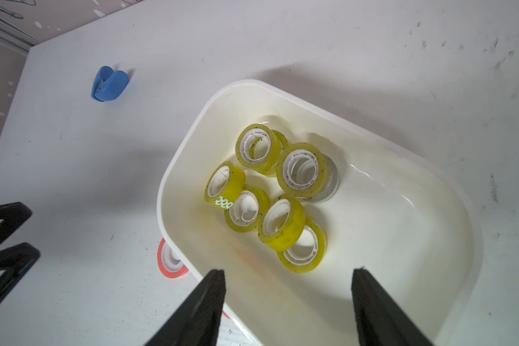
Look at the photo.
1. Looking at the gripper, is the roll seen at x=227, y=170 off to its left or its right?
Left, I think.
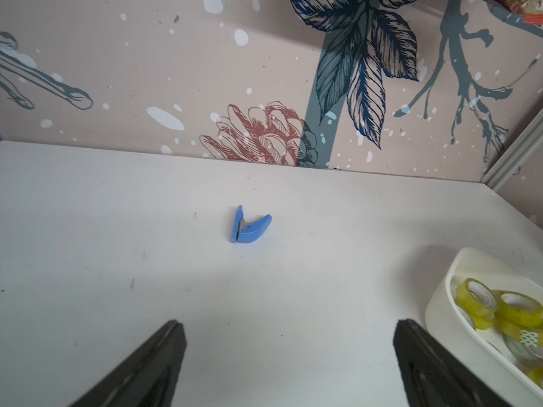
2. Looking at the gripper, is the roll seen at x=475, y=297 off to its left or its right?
Right, I think.
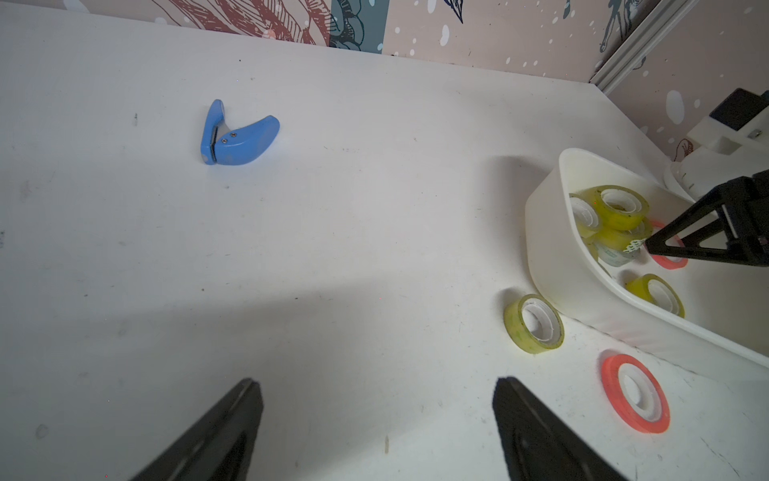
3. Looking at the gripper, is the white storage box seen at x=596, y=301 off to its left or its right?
Right, I think.
